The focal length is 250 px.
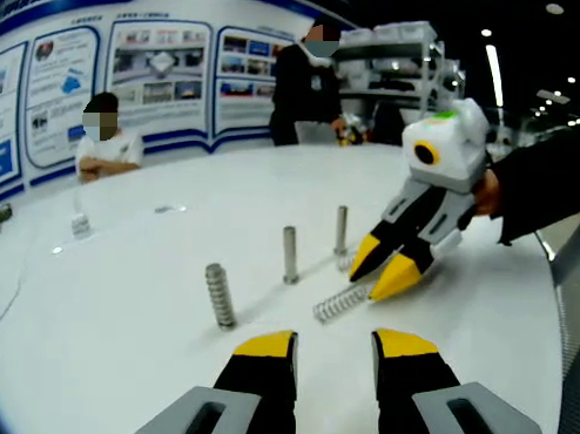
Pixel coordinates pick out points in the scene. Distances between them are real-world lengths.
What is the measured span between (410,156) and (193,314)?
250mm

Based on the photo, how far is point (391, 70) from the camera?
3.39 metres

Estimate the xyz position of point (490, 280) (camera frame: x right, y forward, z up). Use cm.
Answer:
(22.5, 21.0, -7.6)

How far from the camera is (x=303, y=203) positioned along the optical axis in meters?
0.46

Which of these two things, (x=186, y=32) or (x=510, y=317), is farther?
(x=186, y=32)

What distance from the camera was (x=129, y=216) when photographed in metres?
0.41

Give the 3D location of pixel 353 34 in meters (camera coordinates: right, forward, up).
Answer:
(0.630, 2.188, 2.060)

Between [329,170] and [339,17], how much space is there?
326.7 cm

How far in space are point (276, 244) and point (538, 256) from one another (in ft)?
1.31

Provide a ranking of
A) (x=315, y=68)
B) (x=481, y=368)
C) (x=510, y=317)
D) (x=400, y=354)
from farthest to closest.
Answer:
(x=315, y=68), (x=510, y=317), (x=481, y=368), (x=400, y=354)

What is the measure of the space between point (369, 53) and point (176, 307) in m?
3.05

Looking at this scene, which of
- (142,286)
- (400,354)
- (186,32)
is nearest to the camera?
(400,354)

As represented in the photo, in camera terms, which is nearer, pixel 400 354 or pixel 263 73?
pixel 400 354

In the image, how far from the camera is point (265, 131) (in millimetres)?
2561

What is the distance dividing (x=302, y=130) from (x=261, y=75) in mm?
1304

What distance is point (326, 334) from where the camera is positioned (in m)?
0.18

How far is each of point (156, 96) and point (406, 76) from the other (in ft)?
12.18

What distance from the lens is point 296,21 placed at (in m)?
2.24

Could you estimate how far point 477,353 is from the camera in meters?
0.13

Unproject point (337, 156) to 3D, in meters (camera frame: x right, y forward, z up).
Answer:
(0.194, 1.001, 0.252)

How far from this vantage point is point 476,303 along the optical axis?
0.18m

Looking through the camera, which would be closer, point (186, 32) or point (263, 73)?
point (186, 32)

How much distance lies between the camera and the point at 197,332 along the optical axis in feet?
0.59
